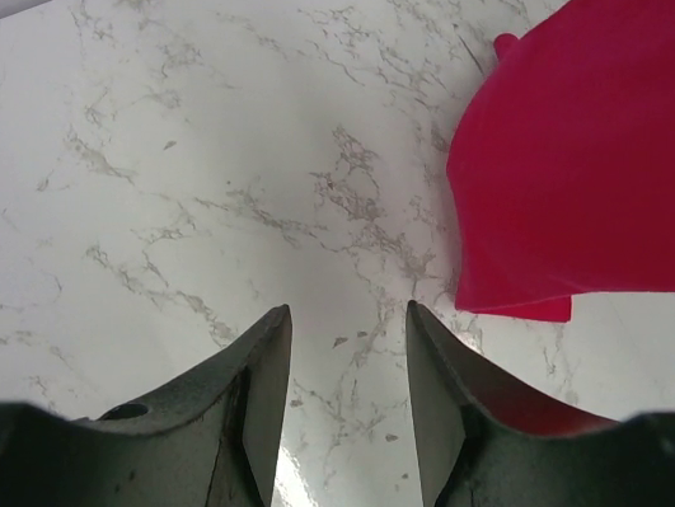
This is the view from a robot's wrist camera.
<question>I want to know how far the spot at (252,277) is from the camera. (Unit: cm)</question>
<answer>43.1cm</answer>
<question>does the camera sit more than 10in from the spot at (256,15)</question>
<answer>yes</answer>
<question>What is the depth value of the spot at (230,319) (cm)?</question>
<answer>42.4cm</answer>
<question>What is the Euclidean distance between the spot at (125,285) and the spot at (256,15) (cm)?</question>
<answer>27.4cm</answer>
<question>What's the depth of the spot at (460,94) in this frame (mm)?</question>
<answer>472mm</answer>
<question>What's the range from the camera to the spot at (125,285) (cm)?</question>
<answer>42.2cm</answer>
